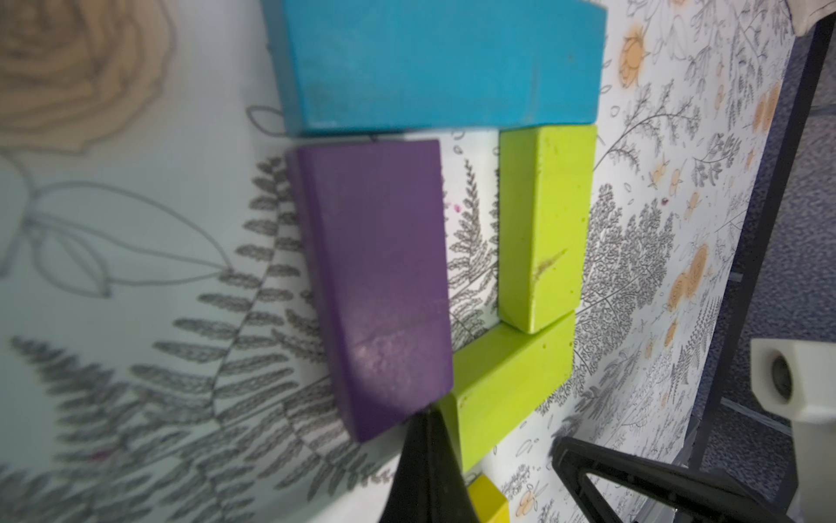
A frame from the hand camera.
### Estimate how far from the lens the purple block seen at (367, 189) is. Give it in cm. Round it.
5 centimeters.

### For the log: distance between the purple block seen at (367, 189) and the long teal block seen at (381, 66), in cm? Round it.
2 centimeters.

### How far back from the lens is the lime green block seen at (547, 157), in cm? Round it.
8 centimeters.

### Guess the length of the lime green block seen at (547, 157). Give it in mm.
58 millimeters.

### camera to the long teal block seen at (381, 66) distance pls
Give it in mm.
51 millimeters.

